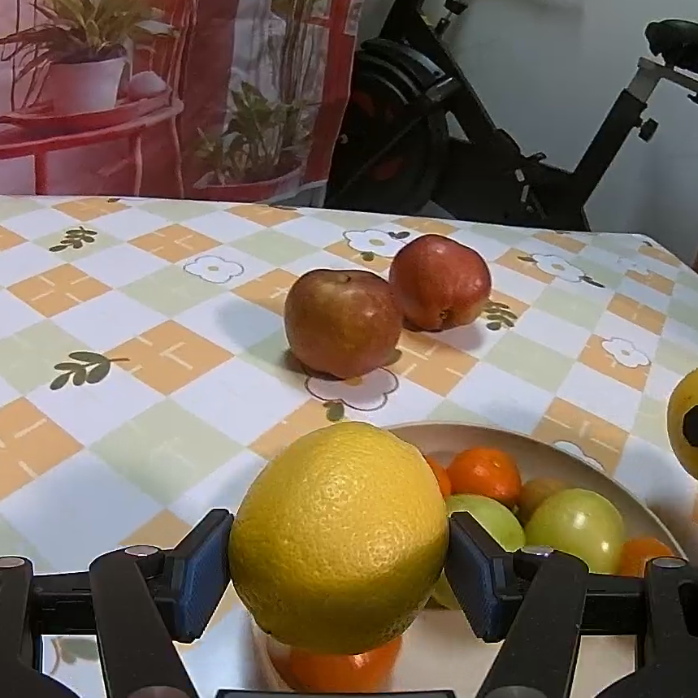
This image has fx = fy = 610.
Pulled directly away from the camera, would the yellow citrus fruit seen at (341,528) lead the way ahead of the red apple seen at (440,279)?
no
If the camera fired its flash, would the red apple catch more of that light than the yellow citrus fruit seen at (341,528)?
no
